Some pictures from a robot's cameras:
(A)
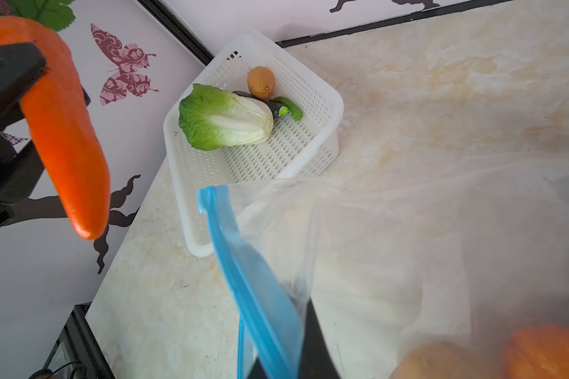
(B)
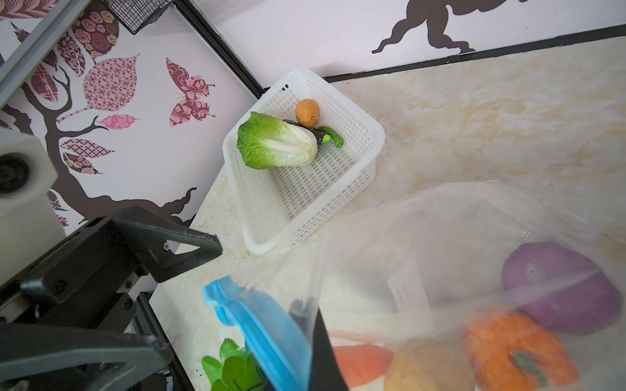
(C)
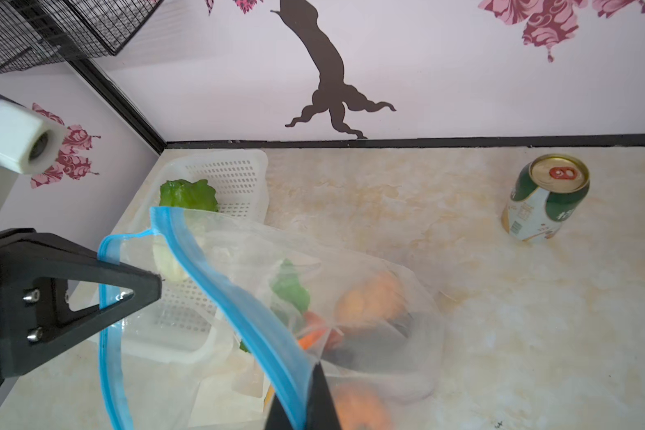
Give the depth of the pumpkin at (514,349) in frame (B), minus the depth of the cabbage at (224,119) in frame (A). -21.3 centimetres
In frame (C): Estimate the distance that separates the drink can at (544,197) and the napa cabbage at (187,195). 53.3 centimetres
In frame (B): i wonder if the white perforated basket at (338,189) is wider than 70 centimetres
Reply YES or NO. NO
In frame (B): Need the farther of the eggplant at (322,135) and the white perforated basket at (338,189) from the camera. the eggplant
